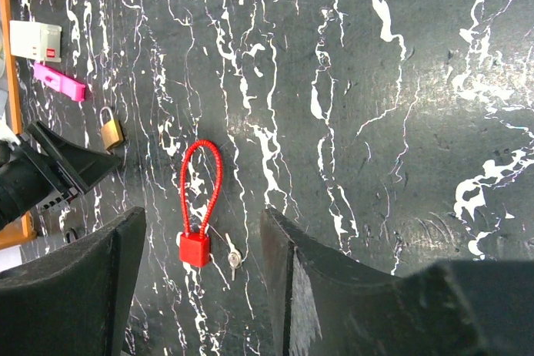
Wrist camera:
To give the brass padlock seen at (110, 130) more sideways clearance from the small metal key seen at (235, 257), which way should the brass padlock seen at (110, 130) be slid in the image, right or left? left
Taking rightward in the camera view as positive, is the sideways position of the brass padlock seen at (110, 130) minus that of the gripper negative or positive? negative
